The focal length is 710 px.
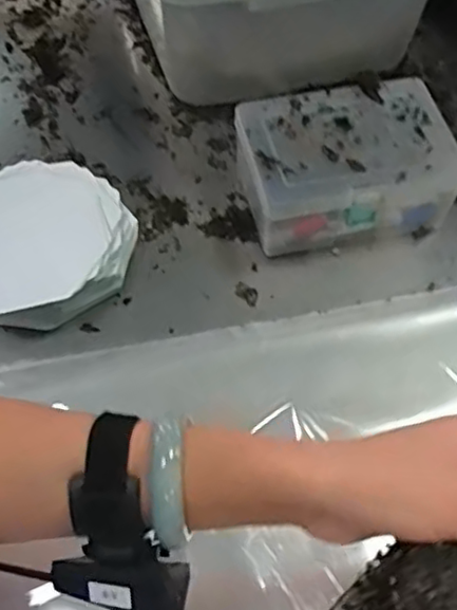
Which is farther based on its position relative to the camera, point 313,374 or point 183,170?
point 183,170

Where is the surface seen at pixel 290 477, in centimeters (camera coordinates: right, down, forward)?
(2.9, 8.0, 32.4)

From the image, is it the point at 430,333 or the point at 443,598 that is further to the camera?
the point at 430,333

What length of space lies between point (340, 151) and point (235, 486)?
37.5cm

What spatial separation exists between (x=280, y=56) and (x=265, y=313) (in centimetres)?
27.2

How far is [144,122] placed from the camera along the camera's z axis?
0.747 metres

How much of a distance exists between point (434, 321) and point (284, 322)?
12.5cm

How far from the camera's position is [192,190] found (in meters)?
0.687

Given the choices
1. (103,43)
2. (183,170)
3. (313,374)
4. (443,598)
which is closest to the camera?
(443,598)

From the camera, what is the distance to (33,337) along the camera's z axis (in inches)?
23.66

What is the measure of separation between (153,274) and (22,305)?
12.8cm

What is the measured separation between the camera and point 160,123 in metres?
0.746

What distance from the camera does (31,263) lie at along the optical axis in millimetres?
566

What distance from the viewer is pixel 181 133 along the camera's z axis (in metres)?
0.745

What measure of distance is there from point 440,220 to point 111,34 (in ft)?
1.433

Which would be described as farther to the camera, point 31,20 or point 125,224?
point 31,20

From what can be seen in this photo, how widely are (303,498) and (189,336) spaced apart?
0.950ft

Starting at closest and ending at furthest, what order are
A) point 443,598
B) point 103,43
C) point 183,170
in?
1. point 443,598
2. point 183,170
3. point 103,43

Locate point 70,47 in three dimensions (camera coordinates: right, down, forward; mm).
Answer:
(-178, -288, 803)

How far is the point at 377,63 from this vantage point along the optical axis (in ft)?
2.591

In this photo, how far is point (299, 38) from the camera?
0.704 m

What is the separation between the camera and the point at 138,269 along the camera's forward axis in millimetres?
637

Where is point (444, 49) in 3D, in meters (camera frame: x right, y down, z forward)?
(0.233, -0.276, 0.798)
